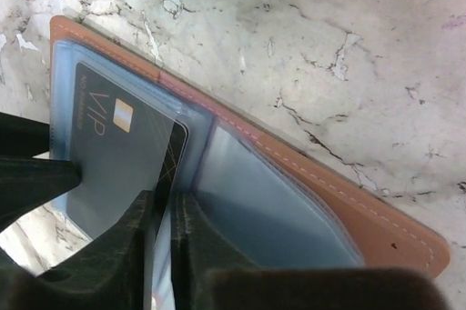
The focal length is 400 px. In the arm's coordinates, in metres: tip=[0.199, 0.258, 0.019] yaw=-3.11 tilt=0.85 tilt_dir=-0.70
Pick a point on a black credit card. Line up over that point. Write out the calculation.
Black credit card: at (128, 140)
Spot straight below the gripper: (180, 191)
Gap right in the picture ≈ -0.019 m
Gap up in the picture ≈ 0.019 m
Picture right, in the arm's axes = (cos(yaw), sin(yaw)) = (cos(-3.11), sin(-3.11)) = (-1.000, -0.032)
Picture up, in the arm's axes = (-sin(yaw), cos(yaw)) = (0.032, -1.000)
Move = gap right × picture right + gap up × picture up = -0.019 × (-1.000, -0.032) + 0.019 × (0.032, -1.000) = (0.020, -0.018) m
New position = tip + move = (0.199, 0.258) + (0.020, -0.018) = (0.219, 0.240) m
Length of the move = √(0.020² + (-0.018)²) = 0.027 m
Already lined up (within 0.02 m)? 0.027 ≥ 0.02, so no
